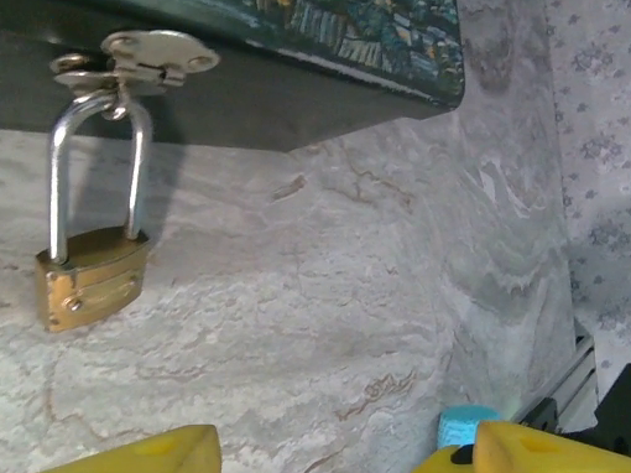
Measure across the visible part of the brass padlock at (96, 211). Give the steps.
Actual size ≈ 2.4 cm
Endpoints: (49, 210), (140, 213)
Apparent size = √((140 − 49)² + (213 − 210)²) = 91 px
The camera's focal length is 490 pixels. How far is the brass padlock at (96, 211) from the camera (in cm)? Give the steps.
Depth = focal length × actual size ÷ apparent size = 490 × 2.4 ÷ 91 = 12.9 cm
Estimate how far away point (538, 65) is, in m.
0.54
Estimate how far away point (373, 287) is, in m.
0.27
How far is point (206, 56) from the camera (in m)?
0.10
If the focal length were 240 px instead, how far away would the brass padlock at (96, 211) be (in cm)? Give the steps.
Depth = focal length × actual size ÷ apparent size = 240 × 2.4 ÷ 91 = 6.3 cm
